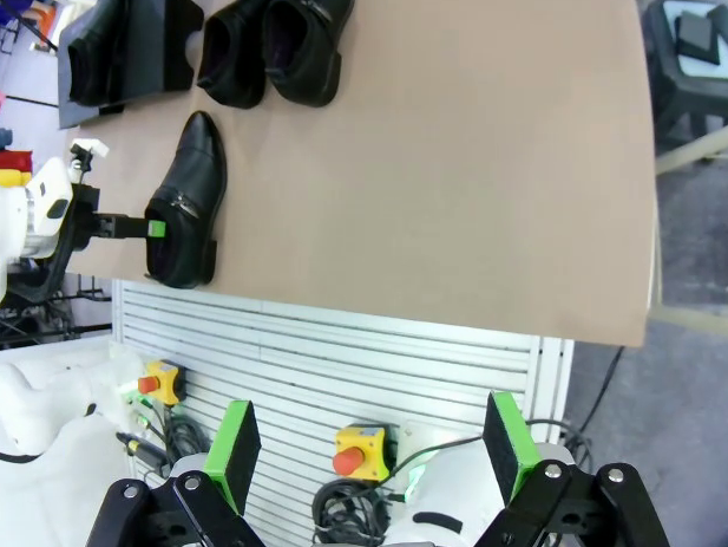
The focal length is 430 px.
**Question:** camera distance: the point at (382,235) less than the point at (204,193)?
**Answer:** Yes.

**Question:** Tell me: the stand located at (165,40) or the point at (290,373), which is nearer the camera?
**Answer:** The stand located at (165,40).

**Question:** Quick one: depth of the point at (509,85) (centimetres)?
**Answer:** 43.5 cm.

